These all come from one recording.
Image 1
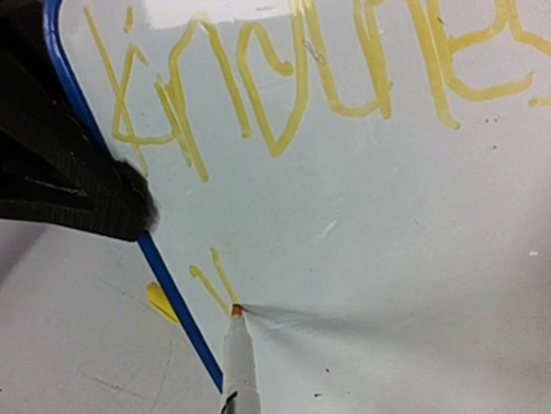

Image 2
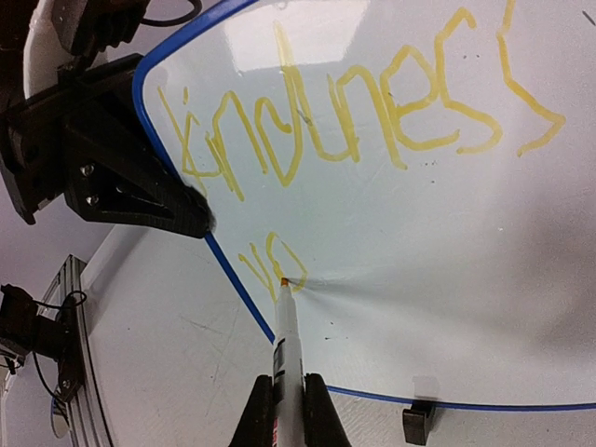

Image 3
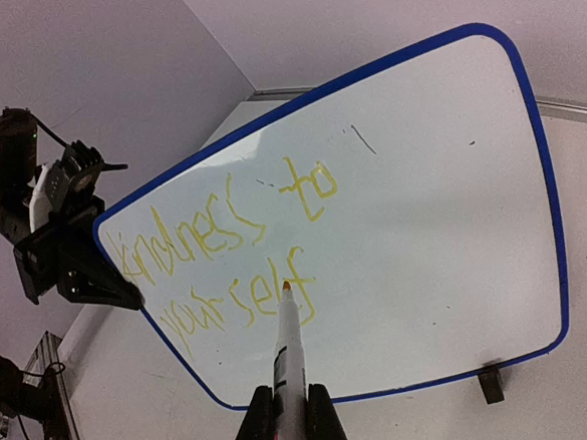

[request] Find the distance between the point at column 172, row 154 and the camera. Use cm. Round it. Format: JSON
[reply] {"estimate_cm": 71}
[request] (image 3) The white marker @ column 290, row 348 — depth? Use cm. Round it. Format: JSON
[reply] {"estimate_cm": 11}
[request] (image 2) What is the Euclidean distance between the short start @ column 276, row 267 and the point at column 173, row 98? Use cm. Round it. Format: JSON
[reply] {"estimate_cm": 8}
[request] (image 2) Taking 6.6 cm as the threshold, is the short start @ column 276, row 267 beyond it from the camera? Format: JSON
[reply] {"estimate": true}
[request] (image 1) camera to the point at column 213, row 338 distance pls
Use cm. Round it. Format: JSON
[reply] {"estimate_cm": 15}
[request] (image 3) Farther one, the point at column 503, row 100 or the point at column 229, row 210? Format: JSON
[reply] {"estimate": "point at column 229, row 210"}
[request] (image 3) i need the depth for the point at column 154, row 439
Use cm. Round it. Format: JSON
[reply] {"estimate_cm": 34}
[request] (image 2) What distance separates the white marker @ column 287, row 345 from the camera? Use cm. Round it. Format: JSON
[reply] {"estimate_cm": 11}
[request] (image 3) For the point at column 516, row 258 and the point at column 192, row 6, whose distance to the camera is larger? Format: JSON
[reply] {"estimate": "point at column 192, row 6"}
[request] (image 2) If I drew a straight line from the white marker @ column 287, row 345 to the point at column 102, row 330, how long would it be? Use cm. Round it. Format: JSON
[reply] {"estimate_cm": 43}
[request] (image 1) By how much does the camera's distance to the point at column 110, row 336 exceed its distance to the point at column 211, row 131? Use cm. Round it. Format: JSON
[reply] {"estimate_cm": 20}
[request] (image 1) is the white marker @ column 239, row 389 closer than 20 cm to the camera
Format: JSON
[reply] {"estimate": true}
